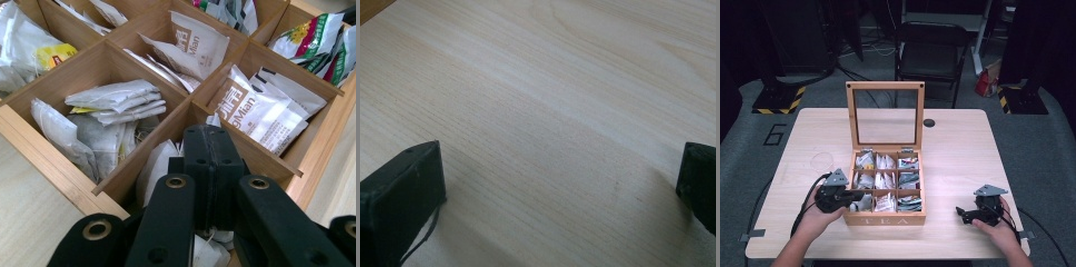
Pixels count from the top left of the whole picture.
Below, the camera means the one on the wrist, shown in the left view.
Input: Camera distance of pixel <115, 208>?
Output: 10.4 cm
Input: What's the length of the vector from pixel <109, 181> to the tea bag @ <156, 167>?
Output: 2.6 cm
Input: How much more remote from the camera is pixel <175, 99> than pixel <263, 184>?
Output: 6.9 cm
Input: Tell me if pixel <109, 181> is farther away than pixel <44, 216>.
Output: no
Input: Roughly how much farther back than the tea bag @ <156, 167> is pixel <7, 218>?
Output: 3.8 cm
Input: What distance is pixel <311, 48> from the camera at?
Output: 17.4 cm
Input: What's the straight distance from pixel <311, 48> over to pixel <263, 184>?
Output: 14.6 cm
